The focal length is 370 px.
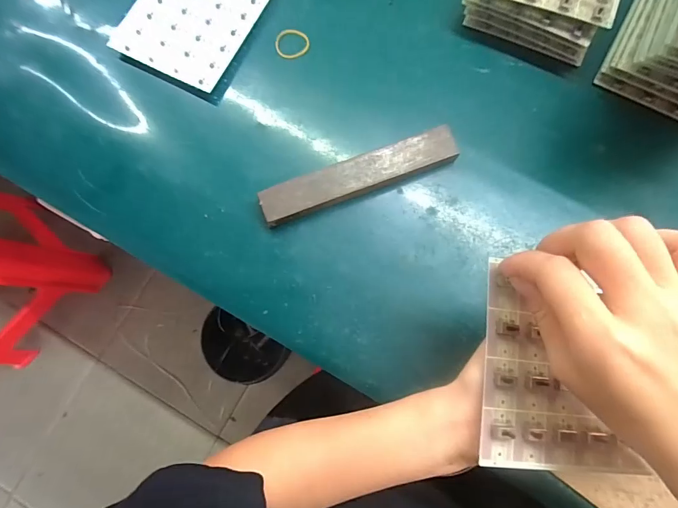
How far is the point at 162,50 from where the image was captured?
0.383 meters

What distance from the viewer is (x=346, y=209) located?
353mm

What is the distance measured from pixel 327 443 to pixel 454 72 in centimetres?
36.8

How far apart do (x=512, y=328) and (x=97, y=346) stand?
1138 millimetres

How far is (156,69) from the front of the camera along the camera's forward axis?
37.7 centimetres

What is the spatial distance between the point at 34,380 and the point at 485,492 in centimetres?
113.1

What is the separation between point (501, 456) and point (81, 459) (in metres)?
1.203

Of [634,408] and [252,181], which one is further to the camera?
[252,181]

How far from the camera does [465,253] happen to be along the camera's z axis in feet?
1.142

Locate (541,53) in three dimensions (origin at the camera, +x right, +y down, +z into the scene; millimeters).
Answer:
(209, -207, 383)

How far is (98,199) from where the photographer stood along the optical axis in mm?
355

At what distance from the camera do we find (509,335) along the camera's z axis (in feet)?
0.768

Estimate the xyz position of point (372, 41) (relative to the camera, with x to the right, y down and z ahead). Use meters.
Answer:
(0.035, -0.223, 0.390)

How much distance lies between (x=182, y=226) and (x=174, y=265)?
0.124 ft

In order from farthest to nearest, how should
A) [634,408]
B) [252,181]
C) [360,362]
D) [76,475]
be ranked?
[76,475], [252,181], [360,362], [634,408]

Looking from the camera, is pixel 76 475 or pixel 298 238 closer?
pixel 298 238

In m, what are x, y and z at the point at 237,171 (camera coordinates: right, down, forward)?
(-0.100, -0.081, 0.366)

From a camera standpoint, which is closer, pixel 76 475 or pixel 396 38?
pixel 396 38

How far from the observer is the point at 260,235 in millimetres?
354

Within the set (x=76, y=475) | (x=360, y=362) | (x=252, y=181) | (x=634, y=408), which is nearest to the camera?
(x=634, y=408)

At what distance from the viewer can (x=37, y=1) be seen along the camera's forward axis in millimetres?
396

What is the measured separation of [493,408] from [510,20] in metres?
0.358

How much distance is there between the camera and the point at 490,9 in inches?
14.27
